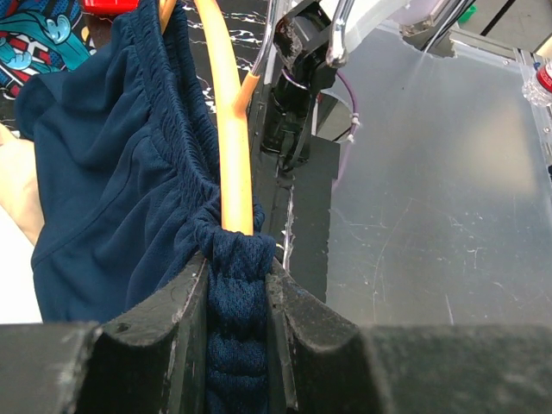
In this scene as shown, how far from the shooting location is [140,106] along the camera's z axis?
0.206 m

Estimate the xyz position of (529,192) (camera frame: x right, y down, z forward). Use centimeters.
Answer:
(40.2, -2.3, 63.0)

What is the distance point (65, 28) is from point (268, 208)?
0.336m

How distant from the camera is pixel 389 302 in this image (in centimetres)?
46.5

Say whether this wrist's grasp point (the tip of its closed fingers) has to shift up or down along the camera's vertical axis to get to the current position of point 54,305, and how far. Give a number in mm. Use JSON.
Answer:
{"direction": "down", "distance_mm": 57}

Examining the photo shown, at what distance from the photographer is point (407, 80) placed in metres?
0.674

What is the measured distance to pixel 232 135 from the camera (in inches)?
5.22

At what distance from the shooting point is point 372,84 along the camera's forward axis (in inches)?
25.23

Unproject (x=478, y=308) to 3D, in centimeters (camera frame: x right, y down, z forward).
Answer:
(25.8, 13.0, 50.0)

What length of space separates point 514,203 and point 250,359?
0.627 m

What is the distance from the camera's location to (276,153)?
51.6 centimetres

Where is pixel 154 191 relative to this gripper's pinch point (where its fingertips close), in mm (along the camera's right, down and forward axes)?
(-44, -27, 32)

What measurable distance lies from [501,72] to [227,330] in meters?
0.855

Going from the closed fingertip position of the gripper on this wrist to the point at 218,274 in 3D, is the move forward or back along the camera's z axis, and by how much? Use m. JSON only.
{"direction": "back", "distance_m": 0.035}

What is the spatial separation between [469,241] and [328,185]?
21.7 cm

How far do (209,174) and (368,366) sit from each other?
0.414 ft

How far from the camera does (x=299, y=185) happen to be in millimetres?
504

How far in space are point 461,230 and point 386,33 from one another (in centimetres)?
40.2

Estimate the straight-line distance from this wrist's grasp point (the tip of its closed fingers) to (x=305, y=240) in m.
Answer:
0.326

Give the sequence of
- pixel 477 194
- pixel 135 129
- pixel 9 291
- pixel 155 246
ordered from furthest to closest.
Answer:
pixel 477 194 > pixel 9 291 > pixel 135 129 > pixel 155 246

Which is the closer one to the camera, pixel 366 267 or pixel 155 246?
pixel 155 246

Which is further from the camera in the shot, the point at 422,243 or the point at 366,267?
the point at 422,243

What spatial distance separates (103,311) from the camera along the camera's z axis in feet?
0.789

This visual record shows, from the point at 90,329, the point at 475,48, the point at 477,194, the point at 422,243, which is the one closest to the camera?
the point at 90,329

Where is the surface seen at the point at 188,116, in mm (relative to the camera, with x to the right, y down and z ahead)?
(-43, -44, 180)

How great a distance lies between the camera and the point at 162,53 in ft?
0.638

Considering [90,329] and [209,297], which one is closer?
[90,329]
